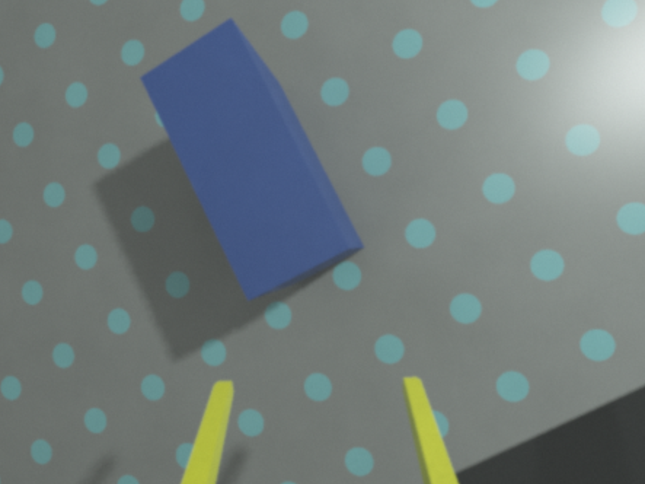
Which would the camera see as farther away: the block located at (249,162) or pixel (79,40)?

pixel (79,40)

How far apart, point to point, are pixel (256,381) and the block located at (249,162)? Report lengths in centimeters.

12.1

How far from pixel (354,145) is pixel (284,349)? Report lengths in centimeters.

10.9

